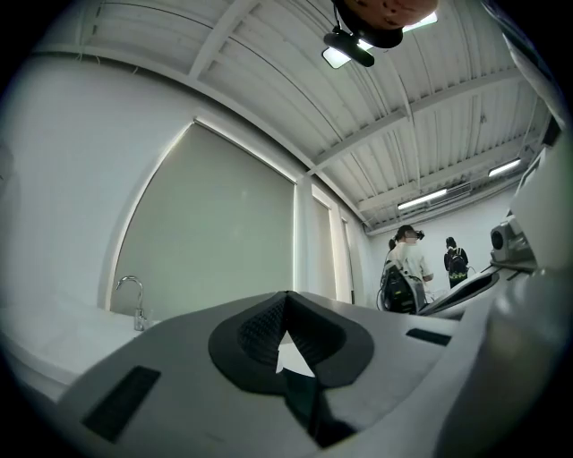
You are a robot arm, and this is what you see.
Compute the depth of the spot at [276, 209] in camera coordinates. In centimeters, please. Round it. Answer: 156 cm
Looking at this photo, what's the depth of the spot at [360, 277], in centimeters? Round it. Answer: 257 cm
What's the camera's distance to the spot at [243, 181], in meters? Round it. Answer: 1.33 m
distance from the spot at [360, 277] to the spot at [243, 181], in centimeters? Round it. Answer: 284 cm
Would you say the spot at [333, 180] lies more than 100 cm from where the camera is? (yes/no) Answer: yes
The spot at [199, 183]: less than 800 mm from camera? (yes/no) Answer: no
